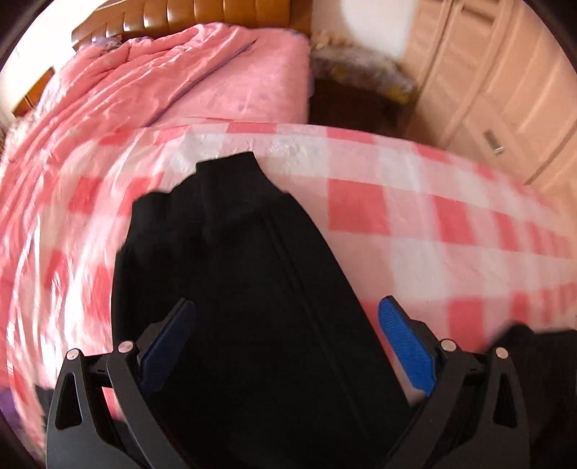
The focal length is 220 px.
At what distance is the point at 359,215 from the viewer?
0.577 feet

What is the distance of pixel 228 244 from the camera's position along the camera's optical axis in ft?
0.495

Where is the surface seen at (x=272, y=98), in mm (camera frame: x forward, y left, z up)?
(421, 32, 307)

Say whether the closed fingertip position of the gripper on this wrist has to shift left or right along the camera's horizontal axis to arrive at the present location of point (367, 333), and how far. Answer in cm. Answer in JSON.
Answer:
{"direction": "right", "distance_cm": 5.2}

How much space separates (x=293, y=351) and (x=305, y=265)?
0.185 feet

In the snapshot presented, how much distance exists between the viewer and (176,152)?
0.209 metres

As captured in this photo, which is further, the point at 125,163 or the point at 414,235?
the point at 125,163

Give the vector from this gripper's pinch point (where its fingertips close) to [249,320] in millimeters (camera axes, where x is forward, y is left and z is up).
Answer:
(2, 23, -17)

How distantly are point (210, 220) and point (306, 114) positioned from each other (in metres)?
0.468

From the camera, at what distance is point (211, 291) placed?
13.9 centimetres

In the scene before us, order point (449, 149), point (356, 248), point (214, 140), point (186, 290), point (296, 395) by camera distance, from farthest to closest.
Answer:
1. point (449, 149)
2. point (214, 140)
3. point (356, 248)
4. point (186, 290)
5. point (296, 395)

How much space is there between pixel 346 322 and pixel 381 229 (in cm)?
8.2

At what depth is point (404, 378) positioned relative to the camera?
0.122 meters

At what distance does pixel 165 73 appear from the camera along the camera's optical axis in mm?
444

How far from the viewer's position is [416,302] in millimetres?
146

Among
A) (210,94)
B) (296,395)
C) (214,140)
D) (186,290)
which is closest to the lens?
(296,395)

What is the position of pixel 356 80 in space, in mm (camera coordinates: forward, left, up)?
(869, -346, 783)

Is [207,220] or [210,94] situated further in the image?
[210,94]

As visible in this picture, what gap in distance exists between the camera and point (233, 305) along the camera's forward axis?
0.447 feet

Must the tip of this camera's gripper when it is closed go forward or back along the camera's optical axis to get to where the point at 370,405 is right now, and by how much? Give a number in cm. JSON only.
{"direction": "back", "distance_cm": 2.8}

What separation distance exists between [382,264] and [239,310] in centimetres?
10.9

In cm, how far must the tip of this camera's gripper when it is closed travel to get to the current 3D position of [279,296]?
1.0

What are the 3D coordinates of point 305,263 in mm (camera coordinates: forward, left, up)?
(147, -13, -17)

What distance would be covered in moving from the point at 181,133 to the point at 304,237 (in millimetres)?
195

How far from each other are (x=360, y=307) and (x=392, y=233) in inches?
2.76

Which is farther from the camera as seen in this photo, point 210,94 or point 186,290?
point 210,94

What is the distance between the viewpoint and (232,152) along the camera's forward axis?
20.5 cm
